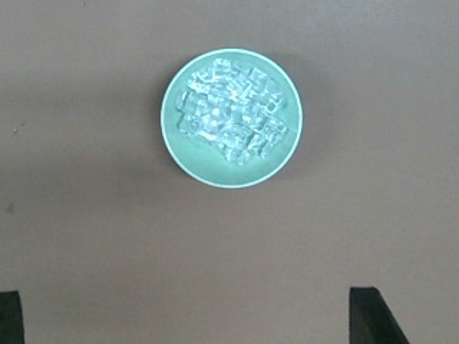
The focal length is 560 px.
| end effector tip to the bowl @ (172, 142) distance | 383 millimeters. |
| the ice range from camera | 558 millimeters. |
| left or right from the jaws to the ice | Right. |
